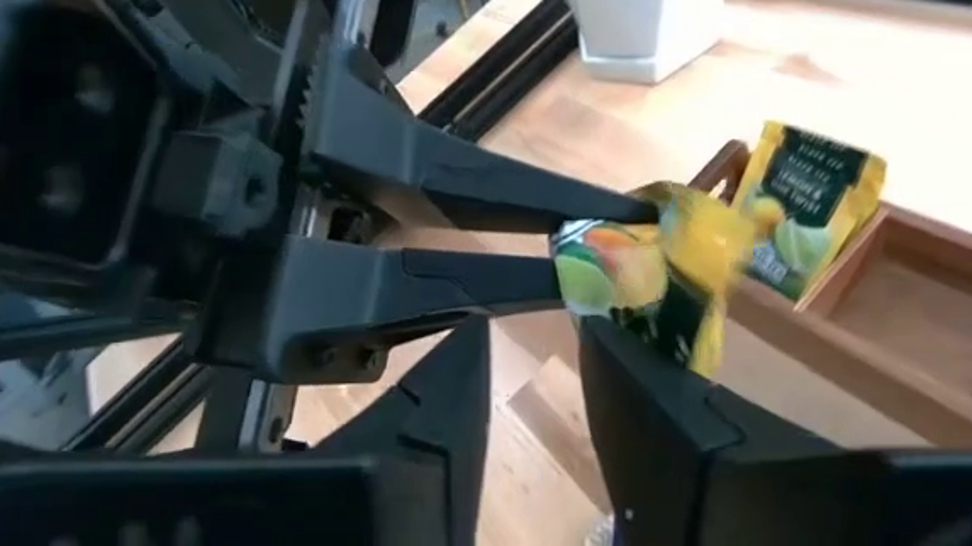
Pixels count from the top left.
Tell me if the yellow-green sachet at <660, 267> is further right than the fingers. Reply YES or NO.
YES
